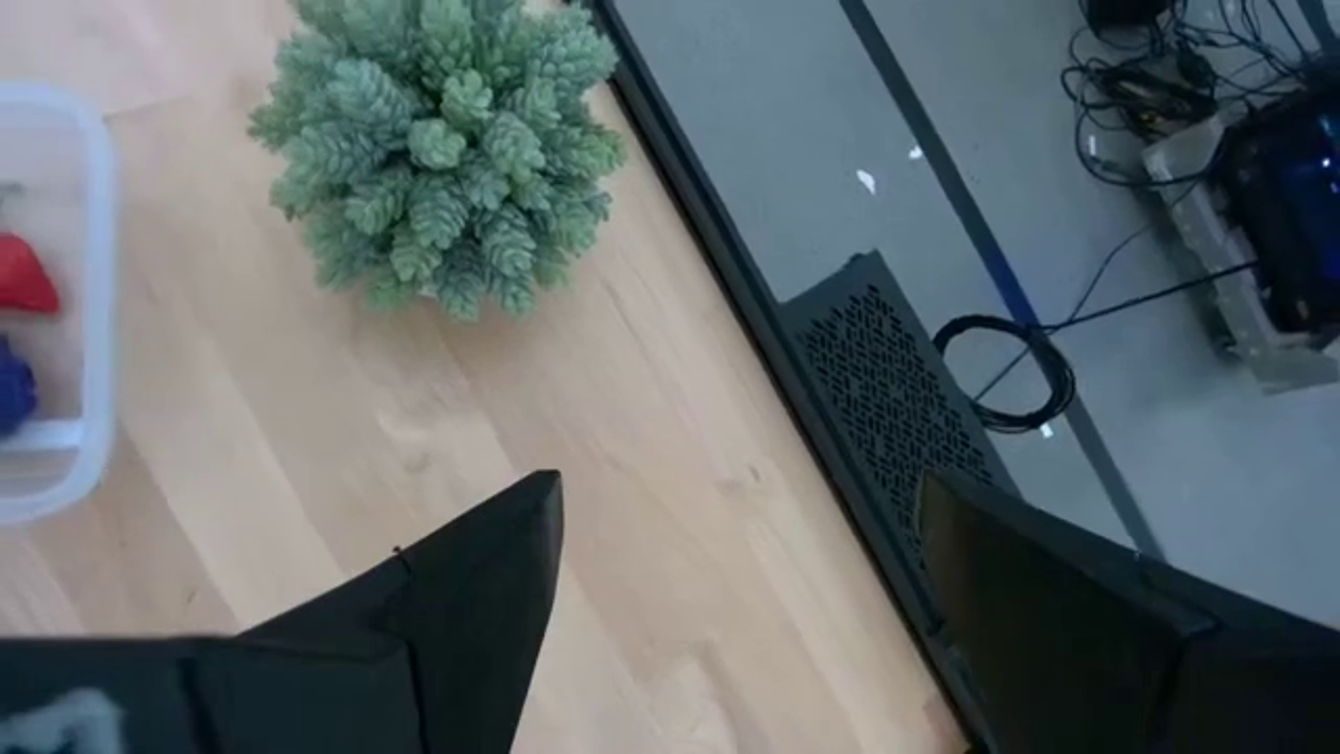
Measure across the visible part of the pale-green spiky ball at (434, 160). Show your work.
Physical size ≈ 12.9 cm
Opposite edges: (287, 160), (622, 160)
Size in the image = 622 - 287 = 335 px
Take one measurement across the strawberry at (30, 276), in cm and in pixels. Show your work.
Physical size ≈ 2.8 cm
Opposite edges: (30, 246), (30, 311)
Size in the image = 311 - 246 = 65 px
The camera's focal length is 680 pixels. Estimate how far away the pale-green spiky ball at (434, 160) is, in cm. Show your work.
Depth = focal length * physical size / size in the image = 680 * 12.9 / 335 = 26.2 cm
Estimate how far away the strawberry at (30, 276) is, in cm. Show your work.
Depth = focal length * physical size / size in the image = 680 * 2.8 / 65 = 29.3 cm
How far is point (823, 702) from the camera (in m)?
0.39
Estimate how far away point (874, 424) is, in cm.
76.6
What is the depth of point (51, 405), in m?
0.30
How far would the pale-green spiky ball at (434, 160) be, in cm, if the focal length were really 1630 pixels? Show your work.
Depth = focal length * physical size / size in the image = 1630 * 12.9 / 335 = 62.8 cm
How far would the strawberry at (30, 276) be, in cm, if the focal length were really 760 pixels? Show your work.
Depth = focal length * physical size / size in the image = 760 * 2.8 / 65 = 32.7 cm
